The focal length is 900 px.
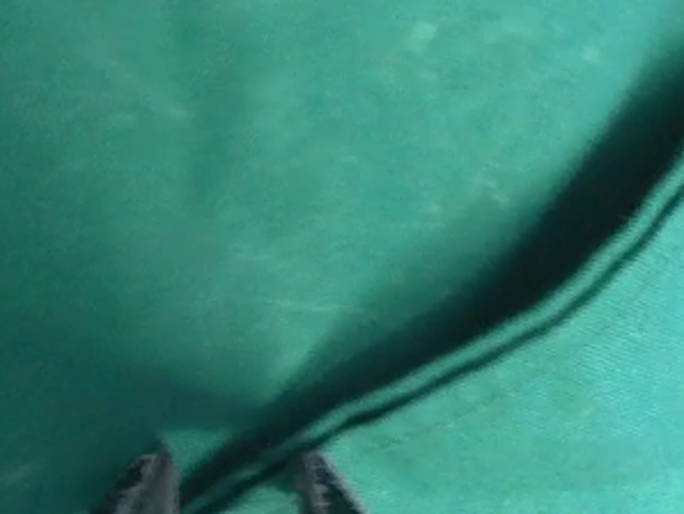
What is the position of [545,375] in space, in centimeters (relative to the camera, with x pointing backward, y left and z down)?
(-16.2, -3.6, 2.1)

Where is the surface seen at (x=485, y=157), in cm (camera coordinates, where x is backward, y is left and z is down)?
(-14.2, -2.2, -1.5)

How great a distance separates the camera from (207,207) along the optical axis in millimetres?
117

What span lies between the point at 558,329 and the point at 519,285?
0.040 ft

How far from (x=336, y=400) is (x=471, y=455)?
0.096 ft

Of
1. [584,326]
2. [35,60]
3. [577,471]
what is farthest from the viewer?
[577,471]

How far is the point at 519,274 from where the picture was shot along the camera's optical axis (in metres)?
0.16

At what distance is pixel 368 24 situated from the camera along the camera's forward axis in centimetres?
11.5

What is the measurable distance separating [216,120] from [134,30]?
0.02 metres

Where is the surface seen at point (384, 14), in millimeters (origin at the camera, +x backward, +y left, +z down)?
(-116, -5, -30)

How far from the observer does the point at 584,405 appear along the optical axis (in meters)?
0.17

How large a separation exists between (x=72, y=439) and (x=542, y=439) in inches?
3.56

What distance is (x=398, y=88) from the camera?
12.4cm

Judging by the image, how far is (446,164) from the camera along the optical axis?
138 millimetres

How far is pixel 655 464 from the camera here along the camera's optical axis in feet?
0.64

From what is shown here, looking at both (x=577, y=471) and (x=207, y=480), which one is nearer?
(x=207, y=480)

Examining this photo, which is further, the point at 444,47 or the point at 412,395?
the point at 412,395

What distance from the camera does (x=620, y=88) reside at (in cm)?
15.0

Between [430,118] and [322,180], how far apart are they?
0.02m

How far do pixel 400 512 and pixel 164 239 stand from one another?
0.08m

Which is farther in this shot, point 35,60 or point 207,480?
point 207,480

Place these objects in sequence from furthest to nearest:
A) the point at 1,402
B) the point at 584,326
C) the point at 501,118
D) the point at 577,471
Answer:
the point at 577,471
the point at 584,326
the point at 501,118
the point at 1,402

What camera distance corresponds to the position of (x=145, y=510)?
0.373 feet
